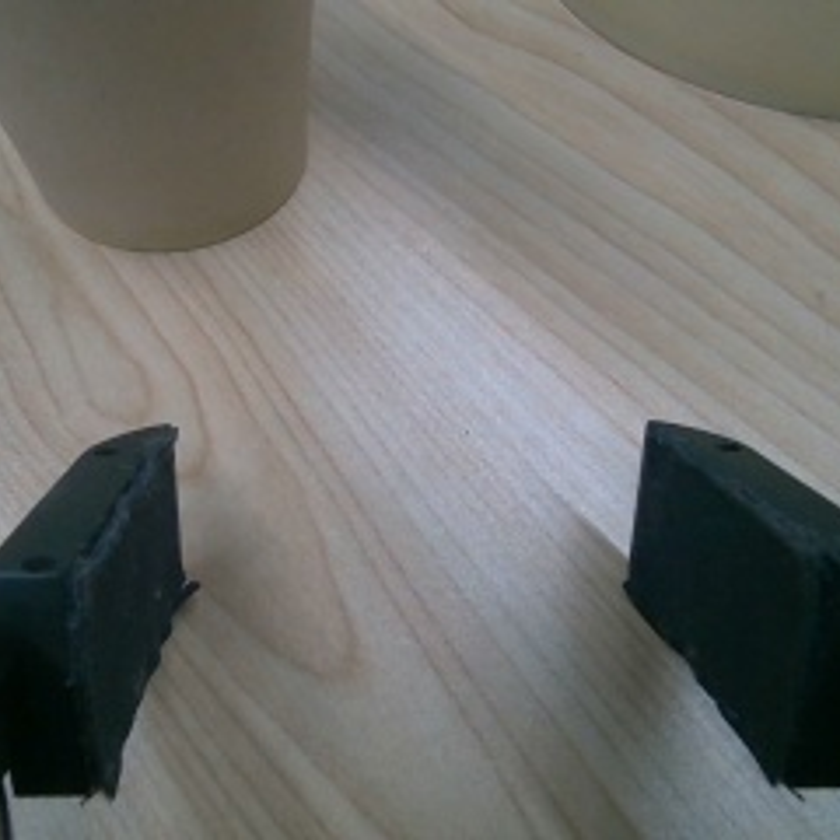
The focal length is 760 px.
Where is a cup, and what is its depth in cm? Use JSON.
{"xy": [145, 92], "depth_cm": 10.8}
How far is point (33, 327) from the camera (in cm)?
12.9
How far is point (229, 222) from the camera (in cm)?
13.6
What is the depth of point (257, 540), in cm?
11.0
